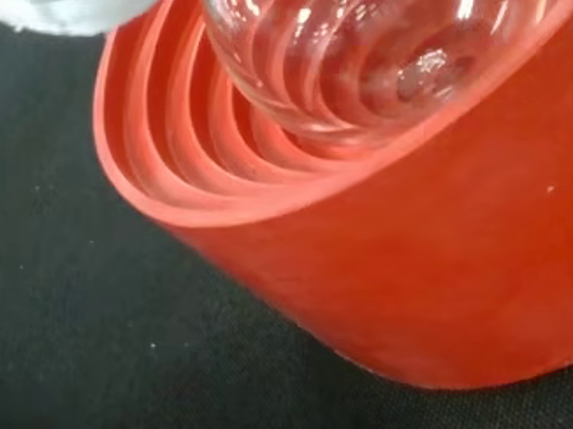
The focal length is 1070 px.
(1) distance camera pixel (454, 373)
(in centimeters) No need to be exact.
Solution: roughly 15cm
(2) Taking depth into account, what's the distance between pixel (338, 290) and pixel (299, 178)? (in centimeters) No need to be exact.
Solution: roughly 2cm
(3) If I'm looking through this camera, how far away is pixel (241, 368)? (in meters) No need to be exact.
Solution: roughly 0.19m
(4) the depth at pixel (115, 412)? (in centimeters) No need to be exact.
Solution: roughly 20cm
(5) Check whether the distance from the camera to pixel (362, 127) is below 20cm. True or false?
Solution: true
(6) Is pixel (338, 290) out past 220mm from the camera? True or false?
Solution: false
